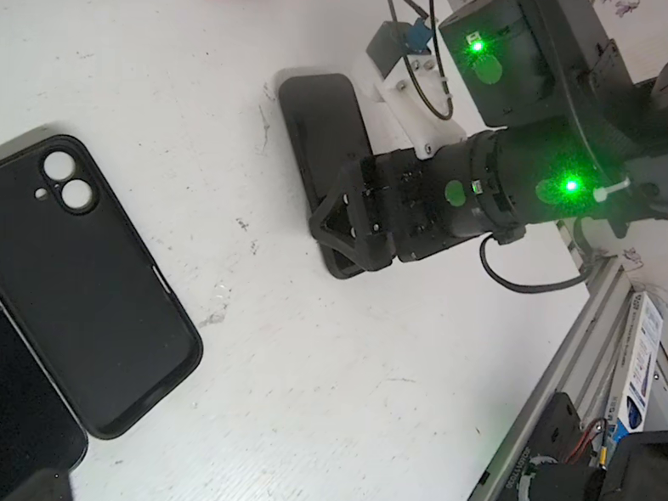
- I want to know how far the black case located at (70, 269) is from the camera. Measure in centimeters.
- From the lens, the black case located at (70, 269) is about 31.5 cm away.
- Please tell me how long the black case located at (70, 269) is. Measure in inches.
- The longest side of the black case located at (70, 269) is approximately 6.0 in.
